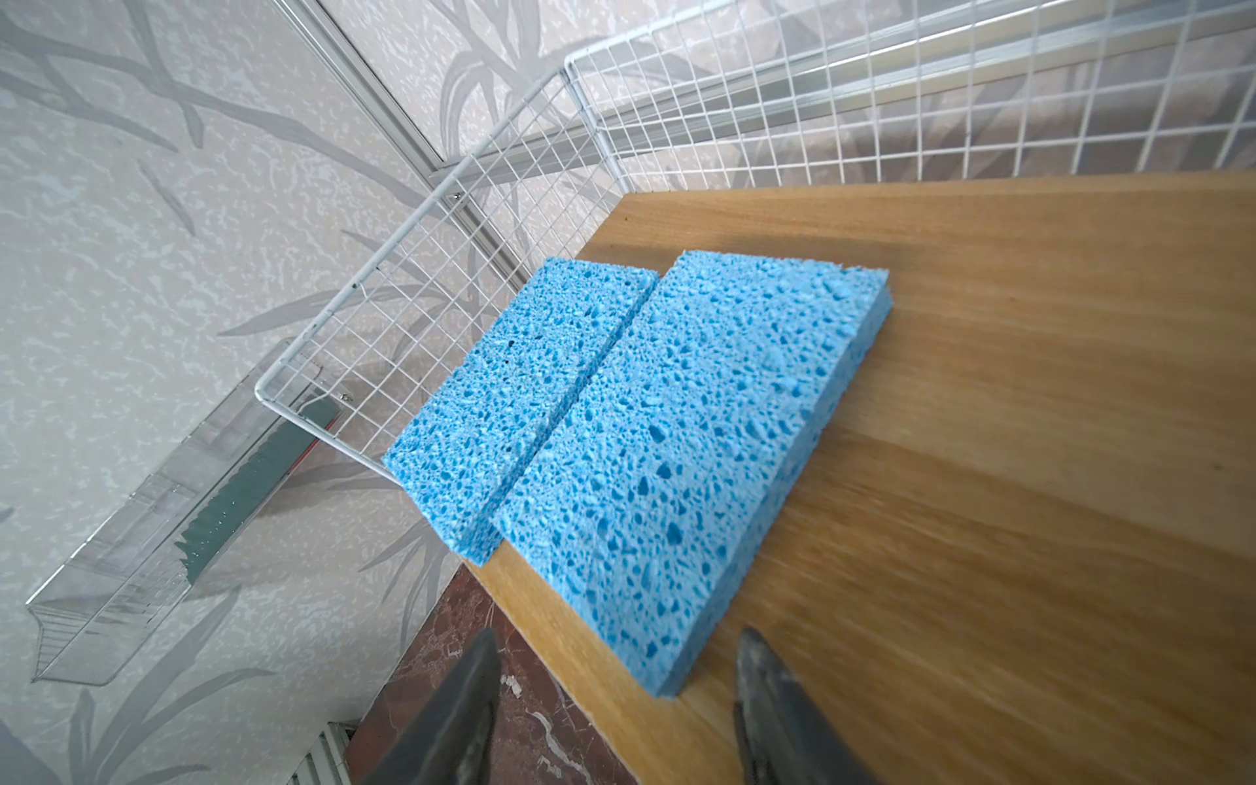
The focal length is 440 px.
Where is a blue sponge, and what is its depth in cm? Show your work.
Pixel: (638, 511)
Endpoints: (579, 613), (789, 259)
Apparent size = √((789 − 579)² + (613 − 259)²) = 412 px
True size ≈ 11.8 cm
Distance = focal length × true size ÷ apparent size = 440 × 11.8 ÷ 412 = 12.6 cm
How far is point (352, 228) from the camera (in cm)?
60.9
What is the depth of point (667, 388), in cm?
13.8
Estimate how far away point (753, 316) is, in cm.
13.7
